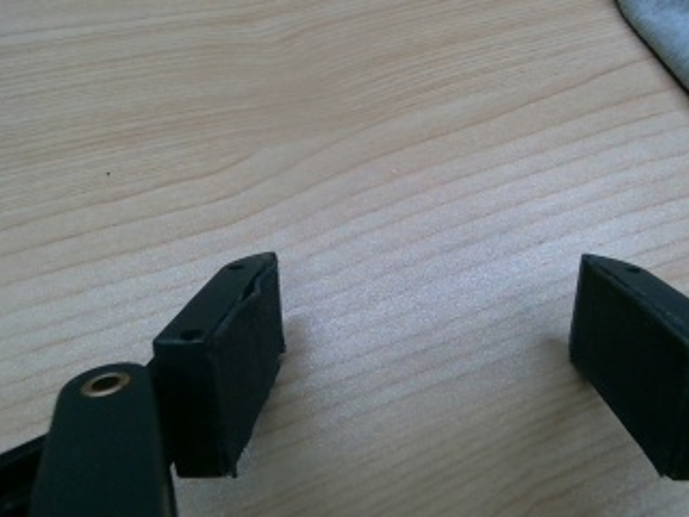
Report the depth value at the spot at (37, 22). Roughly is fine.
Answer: The depth is 0.18 m.
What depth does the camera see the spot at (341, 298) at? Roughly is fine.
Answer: 0.11 m.
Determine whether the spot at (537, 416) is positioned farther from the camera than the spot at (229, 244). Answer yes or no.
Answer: no
